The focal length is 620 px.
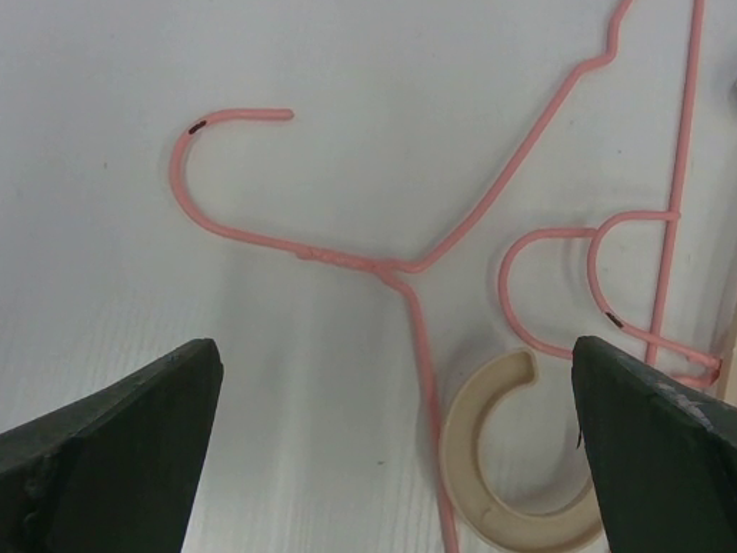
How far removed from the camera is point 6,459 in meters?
0.08

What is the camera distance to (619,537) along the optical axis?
11.5 centimetres

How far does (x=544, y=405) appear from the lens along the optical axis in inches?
9.83

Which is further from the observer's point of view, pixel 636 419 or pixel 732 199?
pixel 732 199

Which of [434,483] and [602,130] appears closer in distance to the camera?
[434,483]

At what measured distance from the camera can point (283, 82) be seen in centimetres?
25.7

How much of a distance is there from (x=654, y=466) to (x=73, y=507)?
8.8 centimetres

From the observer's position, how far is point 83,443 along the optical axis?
0.287 feet

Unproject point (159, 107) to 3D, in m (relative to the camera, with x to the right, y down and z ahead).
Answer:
(-0.082, -0.066, 0.246)

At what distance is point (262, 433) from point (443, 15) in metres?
0.20

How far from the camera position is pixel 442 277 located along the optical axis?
252 mm

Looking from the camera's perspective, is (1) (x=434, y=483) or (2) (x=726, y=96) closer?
(1) (x=434, y=483)

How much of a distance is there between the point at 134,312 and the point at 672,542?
0.634ft

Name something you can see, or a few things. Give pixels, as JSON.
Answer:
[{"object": "beige hanger", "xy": [462, 452]}, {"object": "thin pink wire hanger", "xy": [359, 263]}]

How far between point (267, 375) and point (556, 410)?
11.7cm

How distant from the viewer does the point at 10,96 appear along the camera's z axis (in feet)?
0.78

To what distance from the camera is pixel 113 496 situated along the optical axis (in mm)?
96

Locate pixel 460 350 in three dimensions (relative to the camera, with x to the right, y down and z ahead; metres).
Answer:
(0.037, 0.030, 0.248)
